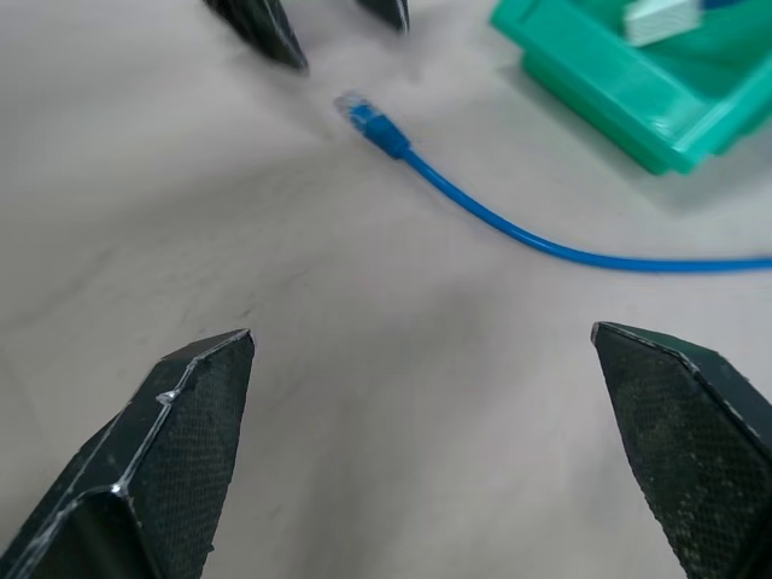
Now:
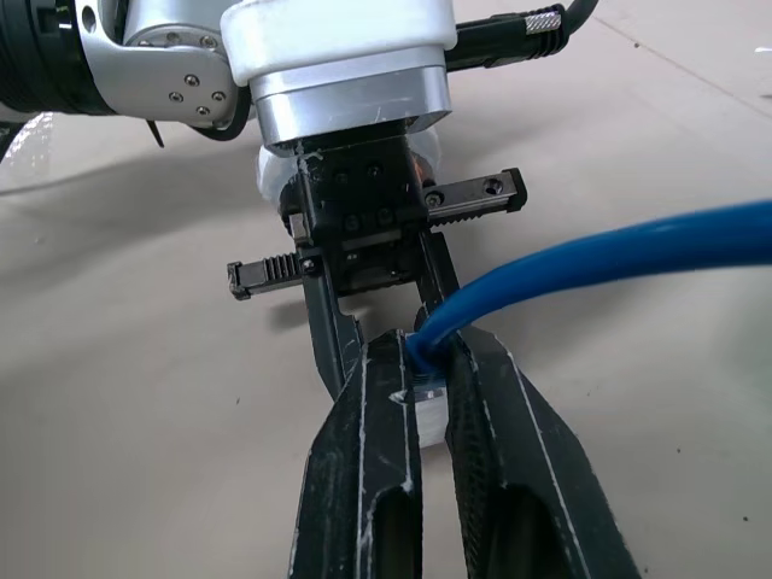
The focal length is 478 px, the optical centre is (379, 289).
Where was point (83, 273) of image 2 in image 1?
out of view
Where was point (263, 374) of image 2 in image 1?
[138, 46]
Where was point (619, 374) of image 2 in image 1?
[399, 50]
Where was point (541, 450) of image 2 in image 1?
on the gripper
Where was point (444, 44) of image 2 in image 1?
out of view
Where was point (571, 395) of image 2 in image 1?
[371, 59]
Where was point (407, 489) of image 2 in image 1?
on the gripper
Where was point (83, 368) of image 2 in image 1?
out of view
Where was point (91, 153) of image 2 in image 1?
out of view
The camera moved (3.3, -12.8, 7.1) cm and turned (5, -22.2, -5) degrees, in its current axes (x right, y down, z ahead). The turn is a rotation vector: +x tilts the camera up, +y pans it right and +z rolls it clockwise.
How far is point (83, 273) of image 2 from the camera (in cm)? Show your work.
In image 1: out of view, so can't triangulate
Estimated depth ≈ 22.4 cm
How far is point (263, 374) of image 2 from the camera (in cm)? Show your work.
In image 1: (138, 46)
Lens distortion: small
Corrected for the turn = (138, 46) rotated by (-5, 22.2, 5) degrees = (362, 107)
Shift in y = 107 − 374 = -267 px
Pixels from centre = 107 − 289 = -182 px
Depth = (focal length × move down − pixels from centre × move ahead) / shift = (478 × (-12.8) − (-182) × 7.1) / (-267) = (-6118.4 − (-1292.2)) / (-267) = -4826.2 / (-267) = 18.1 cm
